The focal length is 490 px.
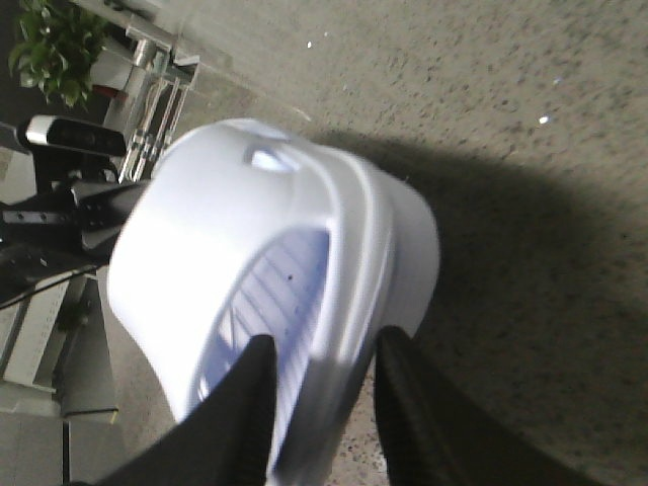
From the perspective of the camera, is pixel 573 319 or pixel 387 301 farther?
pixel 573 319

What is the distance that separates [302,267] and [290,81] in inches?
13.16

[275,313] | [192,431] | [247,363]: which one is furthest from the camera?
[275,313]

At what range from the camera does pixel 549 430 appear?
16.4cm

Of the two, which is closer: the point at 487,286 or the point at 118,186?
the point at 487,286

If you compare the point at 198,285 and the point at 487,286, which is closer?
the point at 198,285

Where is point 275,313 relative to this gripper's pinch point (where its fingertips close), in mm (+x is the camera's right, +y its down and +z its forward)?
(-17, -7, 38)

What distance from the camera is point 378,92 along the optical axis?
318 mm

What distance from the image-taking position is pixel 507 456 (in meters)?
0.066

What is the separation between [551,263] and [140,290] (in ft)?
0.496

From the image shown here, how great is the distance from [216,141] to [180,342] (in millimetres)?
80

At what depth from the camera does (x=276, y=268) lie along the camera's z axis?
15.5 centimetres

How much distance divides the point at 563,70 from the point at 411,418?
178mm

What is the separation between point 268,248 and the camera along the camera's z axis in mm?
151

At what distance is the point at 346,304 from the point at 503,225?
11.5 centimetres

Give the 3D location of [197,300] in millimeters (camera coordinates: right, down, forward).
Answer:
(-42, 22, 161)

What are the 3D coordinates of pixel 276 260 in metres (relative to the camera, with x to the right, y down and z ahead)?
(-0.016, 0.009, 0.156)

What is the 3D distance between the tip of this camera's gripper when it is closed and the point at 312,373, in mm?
9

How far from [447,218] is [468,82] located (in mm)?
72

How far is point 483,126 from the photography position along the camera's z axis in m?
0.231

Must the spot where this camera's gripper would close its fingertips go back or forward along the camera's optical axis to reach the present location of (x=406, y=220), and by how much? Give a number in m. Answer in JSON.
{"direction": "forward", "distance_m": 0.028}

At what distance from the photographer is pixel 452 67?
0.264 meters

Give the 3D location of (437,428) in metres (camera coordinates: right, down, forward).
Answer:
(0.016, 0.029, 0.073)

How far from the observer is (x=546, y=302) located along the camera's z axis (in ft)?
0.584

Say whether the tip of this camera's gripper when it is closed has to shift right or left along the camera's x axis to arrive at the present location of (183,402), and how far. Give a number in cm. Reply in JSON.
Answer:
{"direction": "left", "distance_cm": 4.5}

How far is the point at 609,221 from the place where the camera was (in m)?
0.169

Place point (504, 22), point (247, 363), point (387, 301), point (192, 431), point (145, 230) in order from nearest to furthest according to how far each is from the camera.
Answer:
point (192, 431) < point (247, 363) < point (387, 301) < point (145, 230) < point (504, 22)
